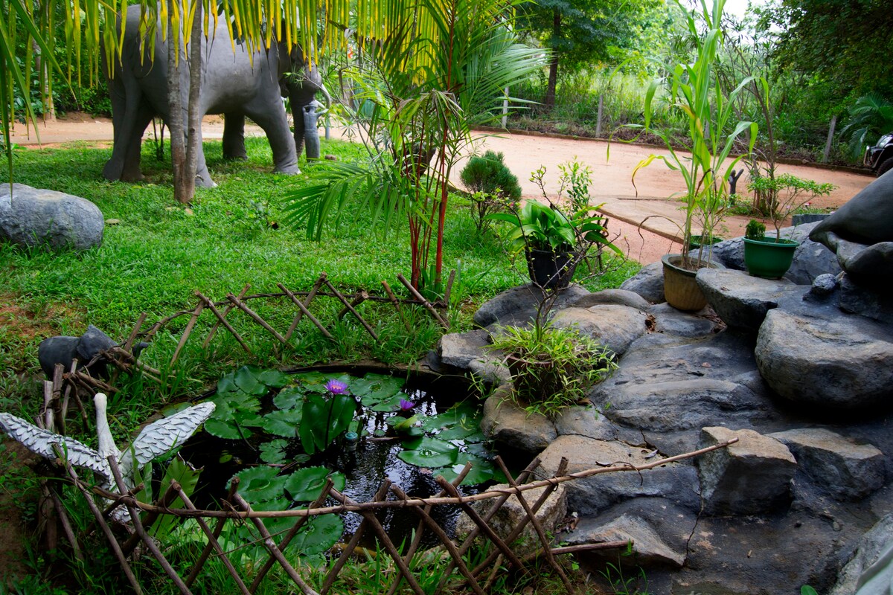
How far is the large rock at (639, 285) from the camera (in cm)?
457.8
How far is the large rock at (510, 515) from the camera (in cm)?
236.7
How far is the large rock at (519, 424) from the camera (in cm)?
307.0
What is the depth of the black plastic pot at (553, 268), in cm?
430.5
